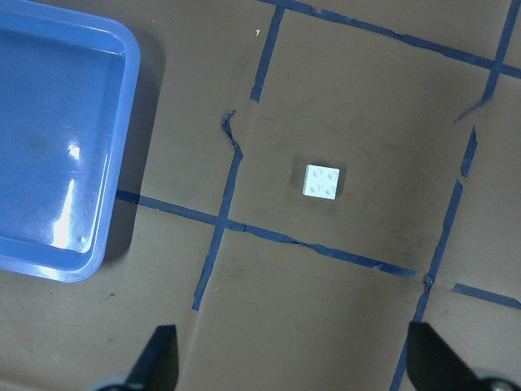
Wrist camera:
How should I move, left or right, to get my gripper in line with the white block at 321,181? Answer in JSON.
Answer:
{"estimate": "right"}
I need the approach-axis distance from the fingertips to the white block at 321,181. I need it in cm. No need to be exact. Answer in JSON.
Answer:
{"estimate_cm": 23}
